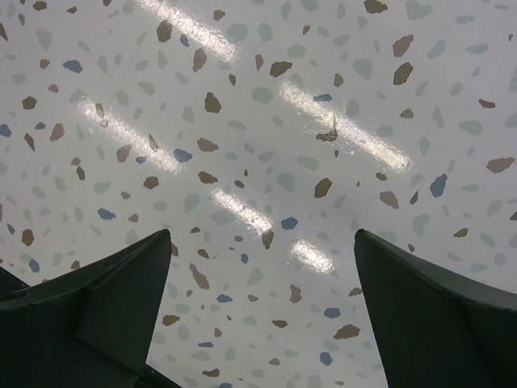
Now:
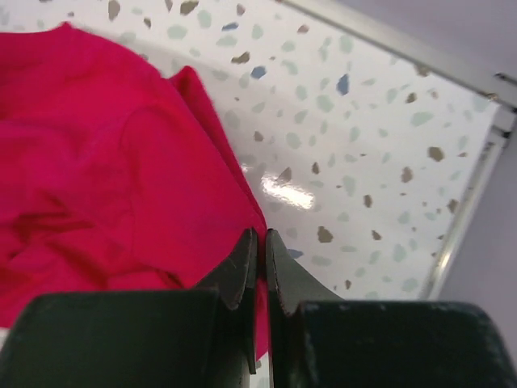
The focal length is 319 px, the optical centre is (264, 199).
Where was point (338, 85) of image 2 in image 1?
out of view
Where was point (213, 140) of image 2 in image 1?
out of view
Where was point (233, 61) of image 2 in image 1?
out of view
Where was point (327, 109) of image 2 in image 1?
out of view
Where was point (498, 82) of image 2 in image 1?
out of view
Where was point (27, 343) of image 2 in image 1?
on the gripper
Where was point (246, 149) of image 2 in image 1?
out of view
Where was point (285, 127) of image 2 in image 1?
out of view
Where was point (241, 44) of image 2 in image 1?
out of view
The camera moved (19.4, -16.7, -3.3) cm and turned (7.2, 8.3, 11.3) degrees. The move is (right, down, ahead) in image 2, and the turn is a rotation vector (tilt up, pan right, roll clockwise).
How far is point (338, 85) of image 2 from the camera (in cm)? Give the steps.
Same point in image 1: out of view, so can't triangulate
Depth by eye: about 33.0 cm
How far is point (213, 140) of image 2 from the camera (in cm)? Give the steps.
Same point in image 1: out of view, so can't triangulate
Depth by eye: about 26.0 cm
